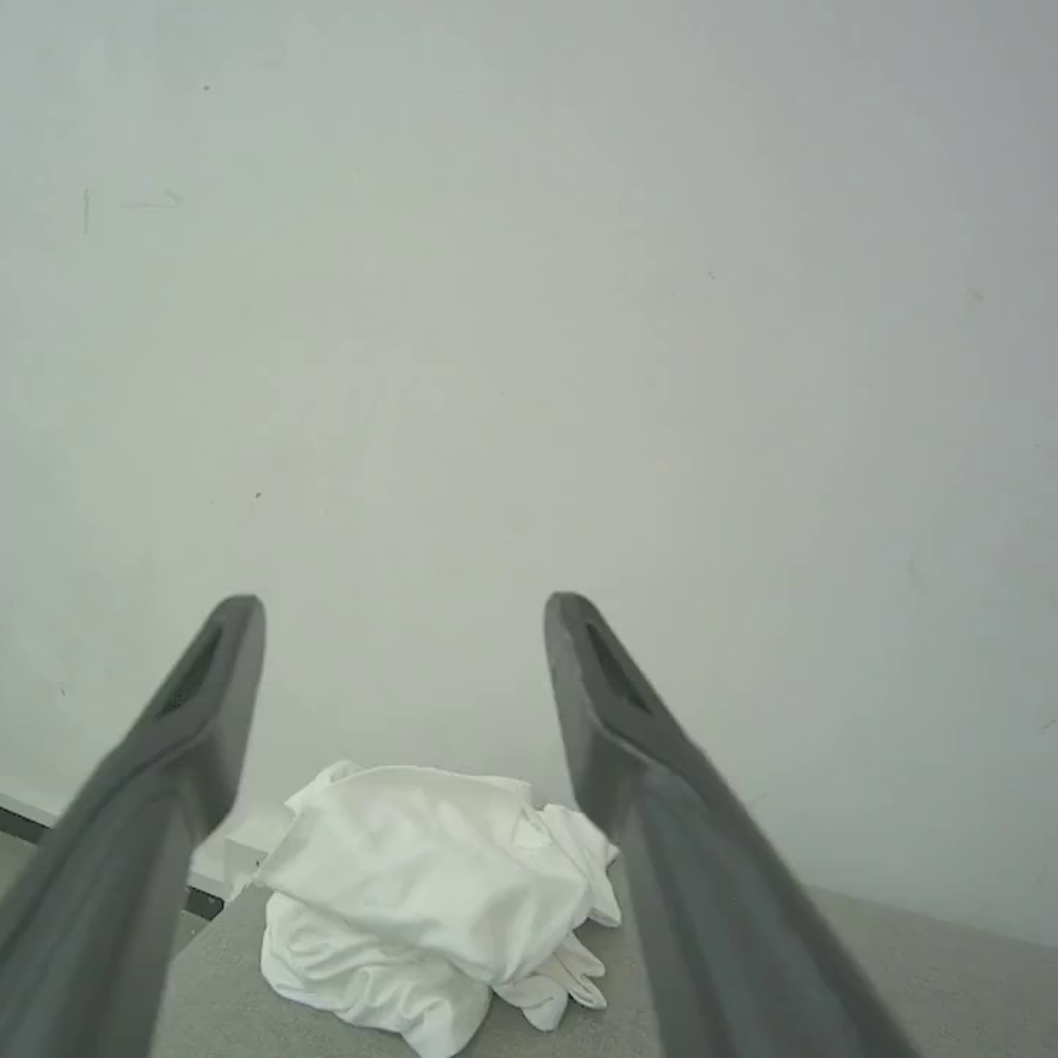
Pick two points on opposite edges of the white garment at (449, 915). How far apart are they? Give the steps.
Actual span ≈ 15.3 cm
Edge pixels: (274, 893), (572, 932)
Span in pixels = √((572 − 274)² + (932 − 893)²) = 301 px
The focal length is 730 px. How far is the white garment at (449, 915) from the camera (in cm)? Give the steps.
Depth = focal length × actual span ÷ span in pixels = 730 × 15.3 ÷ 301 = 37.1 cm
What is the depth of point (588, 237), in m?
0.631
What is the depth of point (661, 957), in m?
0.063
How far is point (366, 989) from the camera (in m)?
0.360
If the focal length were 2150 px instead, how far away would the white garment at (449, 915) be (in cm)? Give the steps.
Depth = focal length × actual span ÷ span in pixels = 2150 × 15.3 ÷ 301 = 109.3 cm
